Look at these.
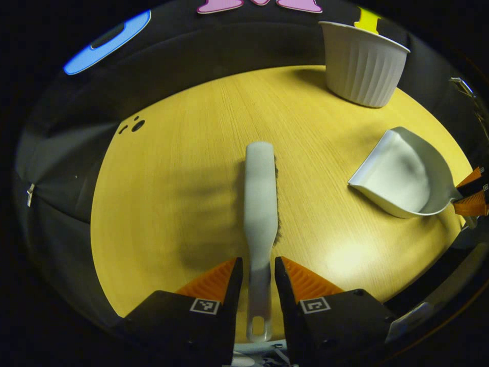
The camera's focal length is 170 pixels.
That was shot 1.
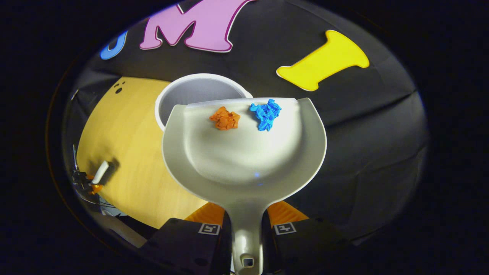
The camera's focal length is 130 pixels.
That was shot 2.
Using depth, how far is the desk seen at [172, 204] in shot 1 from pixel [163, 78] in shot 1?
Straight line: 41.0 cm.
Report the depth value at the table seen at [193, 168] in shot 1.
25.3 cm, roughly.
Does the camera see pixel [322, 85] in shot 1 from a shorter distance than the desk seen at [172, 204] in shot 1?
No.
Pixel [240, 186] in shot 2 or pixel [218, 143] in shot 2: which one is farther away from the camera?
Farther: pixel [218, 143] in shot 2
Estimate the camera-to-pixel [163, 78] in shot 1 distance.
Approximately 32.9 cm.
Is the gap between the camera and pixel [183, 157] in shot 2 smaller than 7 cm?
No.
